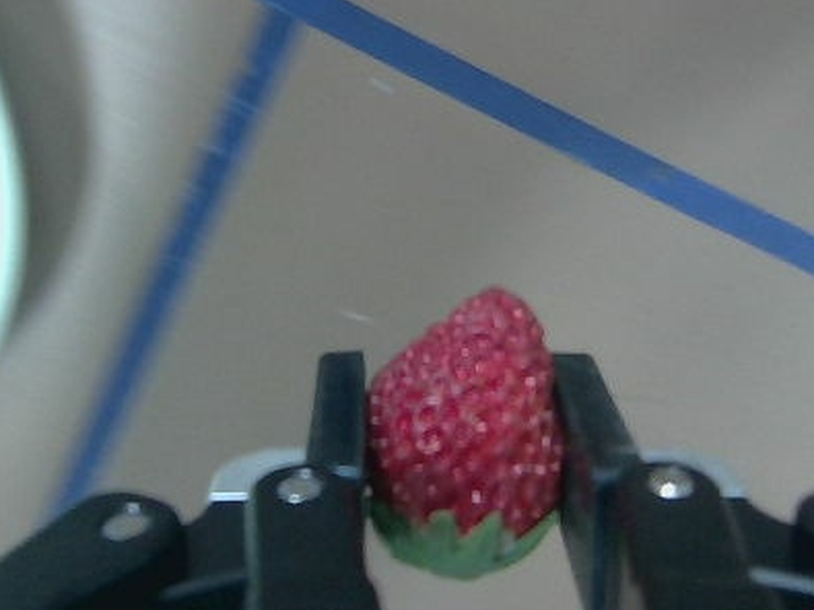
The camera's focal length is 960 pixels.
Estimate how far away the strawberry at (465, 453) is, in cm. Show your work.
True span ≈ 3.7 cm
Edges: (458, 307), (471, 575)
Span in pixels = √((471 − 458)² + (575 − 307)²) = 268 px
Distance = focal length × true span / span in pixels = 960 × 3.7 / 268 = 13.3 cm
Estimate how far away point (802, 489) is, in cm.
28.4
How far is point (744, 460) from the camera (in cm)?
28.0
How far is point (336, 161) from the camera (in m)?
0.245
